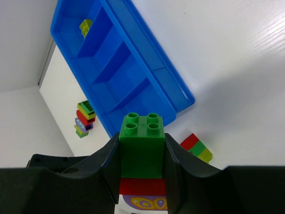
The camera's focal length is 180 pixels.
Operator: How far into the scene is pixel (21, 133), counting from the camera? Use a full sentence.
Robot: In camera coordinates, pixel (21, 133) has a depth of 78.8 centimetres.
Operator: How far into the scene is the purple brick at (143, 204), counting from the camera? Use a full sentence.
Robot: In camera coordinates, the purple brick at (143, 204) has a depth of 14.3 centimetres.
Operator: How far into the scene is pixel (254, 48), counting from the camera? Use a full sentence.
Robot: In camera coordinates, pixel (254, 48) has a depth of 25.3 centimetres.
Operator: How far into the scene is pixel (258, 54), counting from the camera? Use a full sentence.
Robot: In camera coordinates, pixel (258, 54) has a depth of 25.2 centimetres.
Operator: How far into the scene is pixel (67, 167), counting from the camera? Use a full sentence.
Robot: In camera coordinates, pixel (67, 167) has a depth of 21.9 centimetres.
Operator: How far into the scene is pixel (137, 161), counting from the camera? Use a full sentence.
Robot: In camera coordinates, pixel (137, 161) has a depth of 12.8 centimetres.
